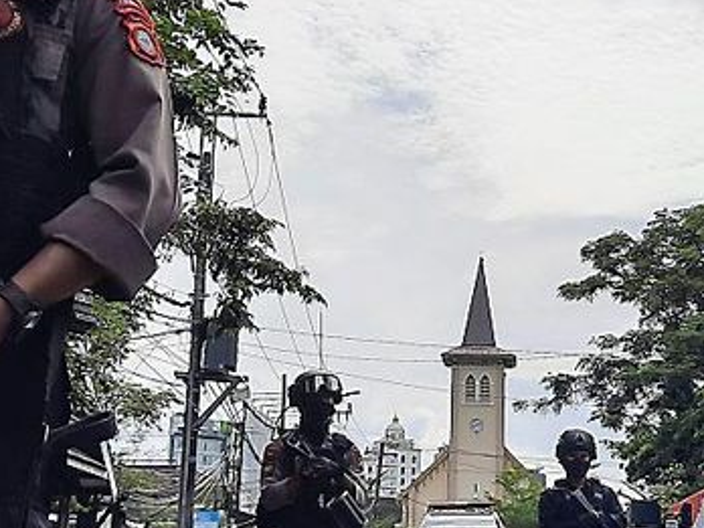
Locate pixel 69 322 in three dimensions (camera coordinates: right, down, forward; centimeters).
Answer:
(-42, 9, 256)

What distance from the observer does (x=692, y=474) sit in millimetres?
36431

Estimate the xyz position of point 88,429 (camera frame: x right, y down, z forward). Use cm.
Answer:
(-40, 25, 266)

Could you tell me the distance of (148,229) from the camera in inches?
98.0

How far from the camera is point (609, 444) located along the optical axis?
43097 millimetres

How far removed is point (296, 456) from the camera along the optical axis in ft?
28.0

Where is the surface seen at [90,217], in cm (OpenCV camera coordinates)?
(-36, -7, 242)

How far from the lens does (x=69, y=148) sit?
2.62 meters

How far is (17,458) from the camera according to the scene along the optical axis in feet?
8.21

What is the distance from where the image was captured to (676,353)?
36.0 metres

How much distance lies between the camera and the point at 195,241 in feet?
67.7

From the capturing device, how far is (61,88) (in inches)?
102
